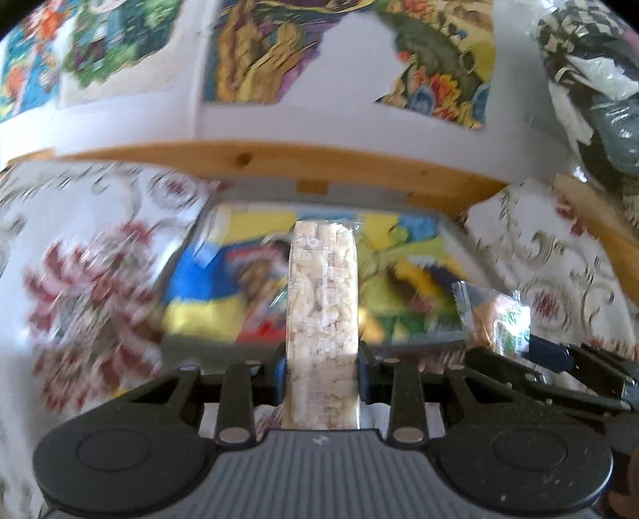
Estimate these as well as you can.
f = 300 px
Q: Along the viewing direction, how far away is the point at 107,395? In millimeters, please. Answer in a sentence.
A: The camera sees the point at 107,395 at a depth of 172 millimeters.
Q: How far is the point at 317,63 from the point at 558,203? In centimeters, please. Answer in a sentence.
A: distance from the point at 317,63 to the point at 558,203 is roughly 44.7 centimeters
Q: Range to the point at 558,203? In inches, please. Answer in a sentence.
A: In this image, the depth of the point at 558,203 is roughly 13.6 inches.
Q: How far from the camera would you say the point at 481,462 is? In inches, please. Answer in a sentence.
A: From the viewpoint of this photo, the point at 481,462 is 1.8 inches away.
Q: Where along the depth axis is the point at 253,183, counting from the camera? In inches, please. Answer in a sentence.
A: In camera coordinates, the point at 253,183 has a depth of 16.4 inches.
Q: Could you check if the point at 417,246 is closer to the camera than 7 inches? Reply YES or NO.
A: NO
